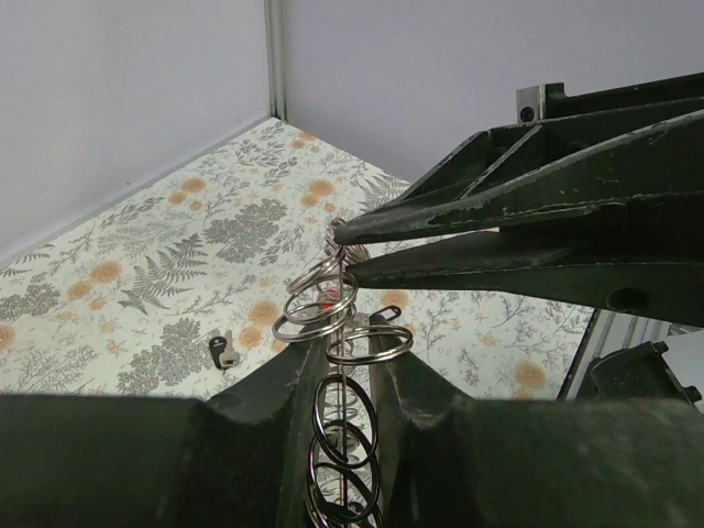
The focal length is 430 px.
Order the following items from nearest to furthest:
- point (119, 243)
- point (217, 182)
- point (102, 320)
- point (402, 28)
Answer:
point (102, 320) → point (119, 243) → point (402, 28) → point (217, 182)

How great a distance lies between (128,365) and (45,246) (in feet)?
0.859

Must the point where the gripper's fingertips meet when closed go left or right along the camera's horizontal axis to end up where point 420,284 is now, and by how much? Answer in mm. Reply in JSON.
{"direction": "right", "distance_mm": 24}

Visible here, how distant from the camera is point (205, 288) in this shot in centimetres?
59.6

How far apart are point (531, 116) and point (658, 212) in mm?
66

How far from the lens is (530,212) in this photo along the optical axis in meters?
0.113

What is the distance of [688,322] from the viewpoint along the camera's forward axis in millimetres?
112

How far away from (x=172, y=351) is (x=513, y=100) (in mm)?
603

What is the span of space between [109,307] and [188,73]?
0.415 metres

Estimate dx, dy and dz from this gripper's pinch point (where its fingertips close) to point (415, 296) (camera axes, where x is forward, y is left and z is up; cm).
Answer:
(46.6, -9.1, -1.9)

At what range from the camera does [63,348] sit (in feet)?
1.705

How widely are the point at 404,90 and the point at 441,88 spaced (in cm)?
7.2

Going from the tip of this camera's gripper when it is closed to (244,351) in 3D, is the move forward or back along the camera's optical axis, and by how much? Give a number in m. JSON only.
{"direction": "forward", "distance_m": 0.387}

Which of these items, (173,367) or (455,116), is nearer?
(173,367)

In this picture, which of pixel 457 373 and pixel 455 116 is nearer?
pixel 457 373

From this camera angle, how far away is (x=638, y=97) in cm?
13.4

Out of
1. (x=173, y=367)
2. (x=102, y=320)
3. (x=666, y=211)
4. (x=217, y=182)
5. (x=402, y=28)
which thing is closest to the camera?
(x=666, y=211)

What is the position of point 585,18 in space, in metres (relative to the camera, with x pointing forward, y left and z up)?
(0.538, -0.294, 0.321)

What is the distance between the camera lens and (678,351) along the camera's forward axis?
0.388 metres

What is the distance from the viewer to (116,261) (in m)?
0.615

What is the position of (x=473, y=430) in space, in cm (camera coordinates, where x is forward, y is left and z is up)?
(3.3, -0.9, -1.3)

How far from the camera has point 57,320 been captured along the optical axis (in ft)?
1.787

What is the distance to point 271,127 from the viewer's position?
0.878 meters

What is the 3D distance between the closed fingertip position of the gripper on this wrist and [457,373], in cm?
42.8

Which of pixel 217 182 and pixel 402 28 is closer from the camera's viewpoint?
pixel 402 28

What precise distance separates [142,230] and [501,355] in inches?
21.99

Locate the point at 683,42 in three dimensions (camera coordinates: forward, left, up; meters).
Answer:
(0.500, -0.388, 0.269)
